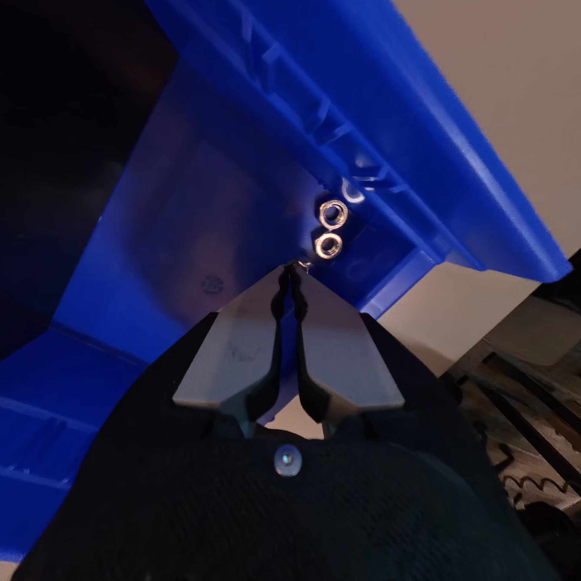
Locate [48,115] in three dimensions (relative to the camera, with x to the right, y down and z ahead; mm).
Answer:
(-75, -54, 75)

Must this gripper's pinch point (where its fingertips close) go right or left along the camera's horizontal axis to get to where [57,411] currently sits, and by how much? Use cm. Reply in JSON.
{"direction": "left", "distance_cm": 13.2}

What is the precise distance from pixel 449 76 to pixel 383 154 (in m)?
0.109

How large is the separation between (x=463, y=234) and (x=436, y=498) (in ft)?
0.219

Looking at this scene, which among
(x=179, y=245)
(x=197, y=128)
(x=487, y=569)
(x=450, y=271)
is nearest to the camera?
(x=487, y=569)

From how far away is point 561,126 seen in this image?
0.138 m

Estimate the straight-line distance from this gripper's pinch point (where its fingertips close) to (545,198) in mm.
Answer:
169

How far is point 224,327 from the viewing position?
3.46 inches

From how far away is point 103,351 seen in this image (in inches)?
6.94

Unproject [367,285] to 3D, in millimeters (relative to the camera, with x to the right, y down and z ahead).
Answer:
(39, -3, 124)

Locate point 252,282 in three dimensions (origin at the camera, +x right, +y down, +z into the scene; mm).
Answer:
(-25, -6, 163)

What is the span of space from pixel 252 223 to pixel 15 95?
97 millimetres

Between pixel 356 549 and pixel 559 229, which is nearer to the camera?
pixel 356 549

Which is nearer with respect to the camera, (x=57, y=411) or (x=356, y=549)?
(x=356, y=549)

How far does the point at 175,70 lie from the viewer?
113 millimetres

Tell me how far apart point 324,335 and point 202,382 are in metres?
0.042

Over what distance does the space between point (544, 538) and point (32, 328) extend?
2006 millimetres

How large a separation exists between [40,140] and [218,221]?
77 mm

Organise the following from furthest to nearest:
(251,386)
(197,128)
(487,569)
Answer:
(197,128) > (251,386) > (487,569)

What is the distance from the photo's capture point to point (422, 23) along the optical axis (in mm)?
114

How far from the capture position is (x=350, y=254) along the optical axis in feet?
0.495

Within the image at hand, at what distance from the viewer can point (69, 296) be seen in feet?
0.513

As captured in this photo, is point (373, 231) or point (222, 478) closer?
point (222, 478)

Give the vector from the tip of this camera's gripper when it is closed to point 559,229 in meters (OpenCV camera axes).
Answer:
(0.184, -0.027, 0.013)

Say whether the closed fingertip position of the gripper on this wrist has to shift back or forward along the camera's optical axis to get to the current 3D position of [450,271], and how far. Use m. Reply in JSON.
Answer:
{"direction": "forward", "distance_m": 0.021}

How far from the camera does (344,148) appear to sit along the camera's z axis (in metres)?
0.077

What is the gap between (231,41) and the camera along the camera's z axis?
0.069 meters
